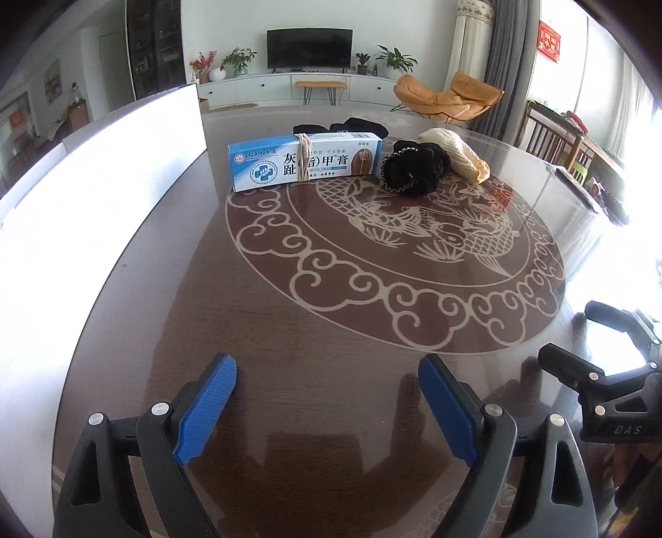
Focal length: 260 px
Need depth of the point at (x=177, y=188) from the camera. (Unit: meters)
0.234
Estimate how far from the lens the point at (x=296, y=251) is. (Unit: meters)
0.176
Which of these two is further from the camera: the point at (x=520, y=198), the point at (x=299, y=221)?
point at (x=520, y=198)
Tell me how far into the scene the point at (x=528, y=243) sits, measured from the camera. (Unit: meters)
0.204
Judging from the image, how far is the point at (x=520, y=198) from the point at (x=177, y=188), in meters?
0.443
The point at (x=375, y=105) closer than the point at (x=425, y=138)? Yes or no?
No.
